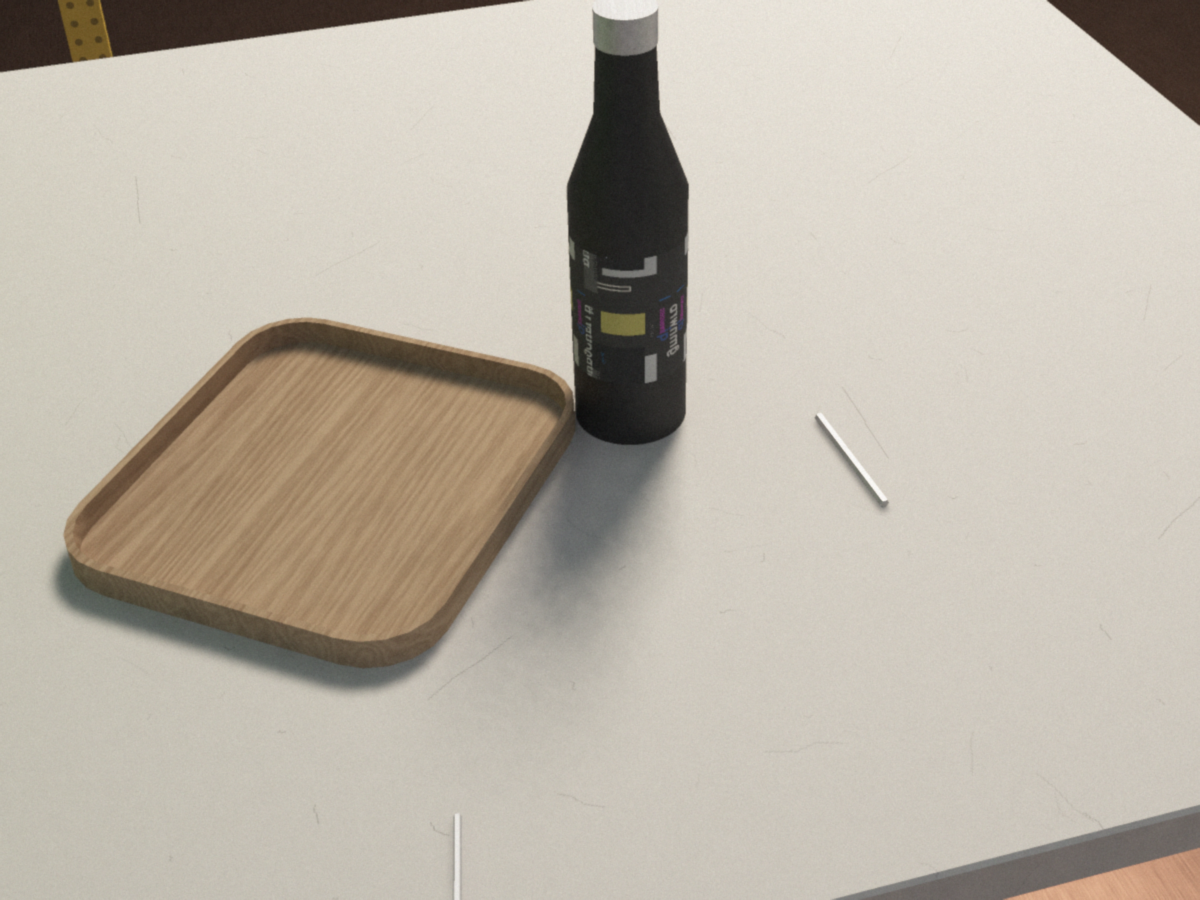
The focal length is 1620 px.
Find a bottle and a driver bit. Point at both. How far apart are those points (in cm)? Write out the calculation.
Bottle: at (628, 242), depth: about 77.8 cm
Driver bit: at (852, 460), depth: about 83.5 cm
Offset in the image plane: about 15.7 cm
Depth offset = 83.5 - 77.8 = 5.7 cm
Straight-line distance = sqrt(offset in the image plane^2 + depth offset^2) = sqrt(15.7^2 + 5.7^2) = 16.7 cm
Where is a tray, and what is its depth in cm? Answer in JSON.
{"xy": [326, 490], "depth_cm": 82.8}
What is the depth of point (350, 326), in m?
0.92
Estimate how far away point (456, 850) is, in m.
0.65
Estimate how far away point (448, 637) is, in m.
0.75
